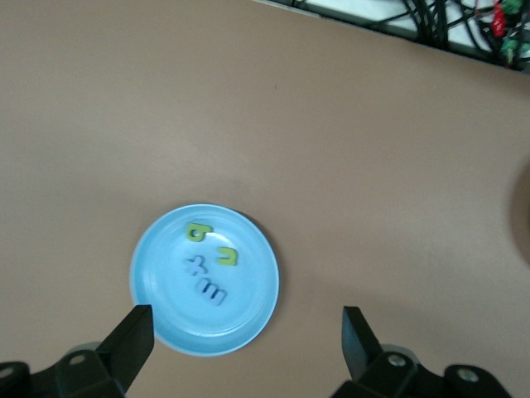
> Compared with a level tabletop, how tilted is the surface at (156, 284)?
19 degrees
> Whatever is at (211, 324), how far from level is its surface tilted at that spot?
12 degrees
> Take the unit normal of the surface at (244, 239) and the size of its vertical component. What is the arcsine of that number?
73 degrees
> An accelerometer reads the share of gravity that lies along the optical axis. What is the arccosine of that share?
6 degrees
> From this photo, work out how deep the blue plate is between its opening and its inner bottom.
2.0 centimeters
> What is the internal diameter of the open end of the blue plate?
19.0 centimeters
